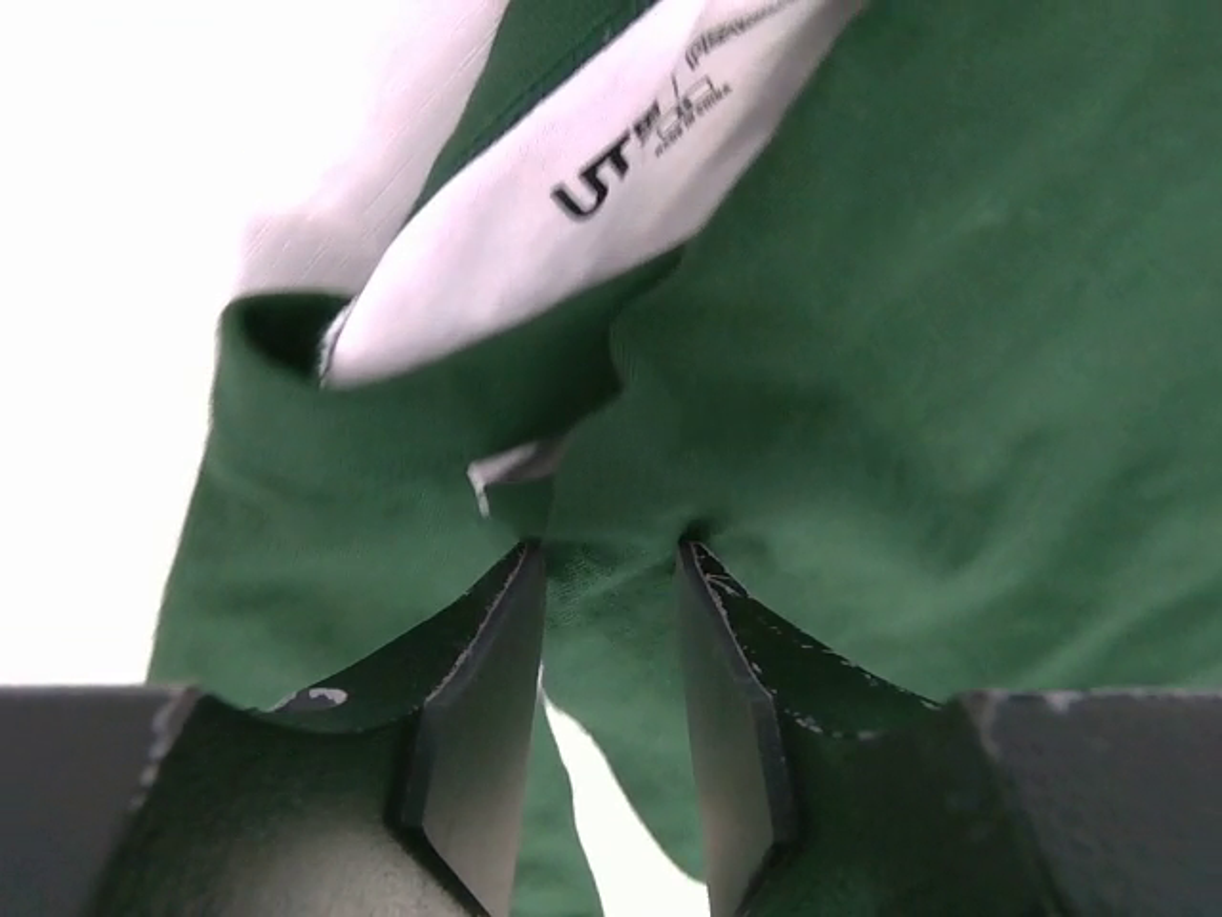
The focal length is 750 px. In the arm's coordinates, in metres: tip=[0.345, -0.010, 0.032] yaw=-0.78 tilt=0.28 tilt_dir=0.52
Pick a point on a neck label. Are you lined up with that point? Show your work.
Neck label: at (611, 165)
Spot straight below the gripper: (607, 556)
Offset right in the picture ≈ 0.002 m
Offset up in the picture ≈ 0.072 m
Picture right, in the arm's axes = (cos(yaw), sin(yaw)) = (cos(-0.78), sin(-0.78)) = (0.711, -0.703)
Picture up, in the arm's axes = (-sin(yaw), cos(yaw)) = (0.703, 0.711)
Move = offset right × picture right + offset up × picture up = 0.002 × (0.711, -0.703) + 0.072 × (0.703, 0.711) = (0.052, 0.050) m
Goal = tip + move = (0.345, -0.010) + (0.052, 0.050) = (0.397, 0.040) m
Distance to move = √(0.052² + 0.050²) = 0.072 m
Lined up (within 0.02 m)? 0.072 ≥ 0.02, so no
